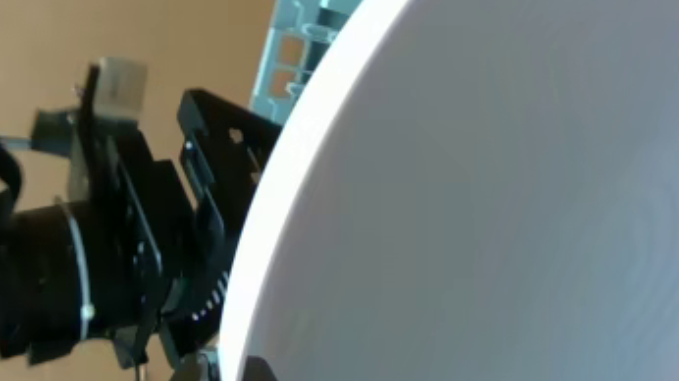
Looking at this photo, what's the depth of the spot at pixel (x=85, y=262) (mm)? 232 mm
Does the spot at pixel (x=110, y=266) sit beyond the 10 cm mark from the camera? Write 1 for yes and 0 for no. 1
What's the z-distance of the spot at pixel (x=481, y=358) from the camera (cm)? 13.6 cm
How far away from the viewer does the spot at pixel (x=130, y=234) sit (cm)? 24.4 cm
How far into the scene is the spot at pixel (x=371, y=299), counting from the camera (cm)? 10.8 cm
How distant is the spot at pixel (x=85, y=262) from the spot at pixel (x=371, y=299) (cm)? 16.1 cm
